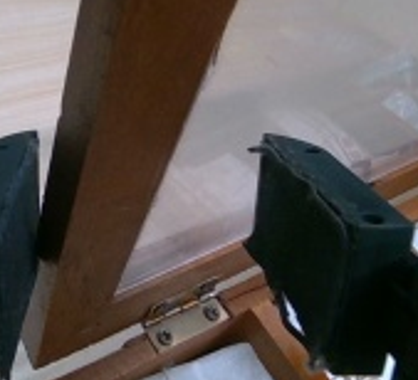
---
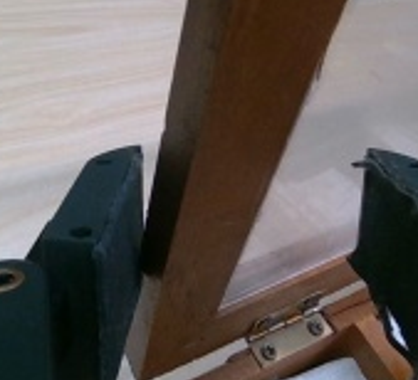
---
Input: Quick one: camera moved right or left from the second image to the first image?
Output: right
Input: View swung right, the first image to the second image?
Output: no
